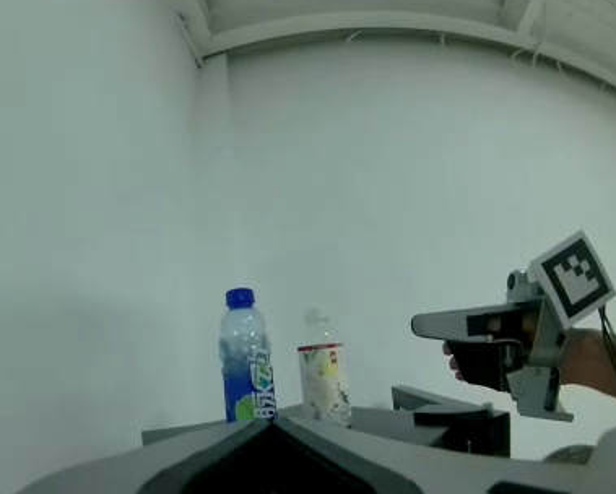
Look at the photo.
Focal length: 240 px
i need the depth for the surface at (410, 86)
1145mm.

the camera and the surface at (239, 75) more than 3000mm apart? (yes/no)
No.

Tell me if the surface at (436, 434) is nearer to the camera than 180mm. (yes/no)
No.

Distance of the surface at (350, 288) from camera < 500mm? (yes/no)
No.

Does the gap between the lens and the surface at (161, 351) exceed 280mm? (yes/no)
Yes.

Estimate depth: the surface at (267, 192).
873mm.

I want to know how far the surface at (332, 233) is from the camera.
820mm.

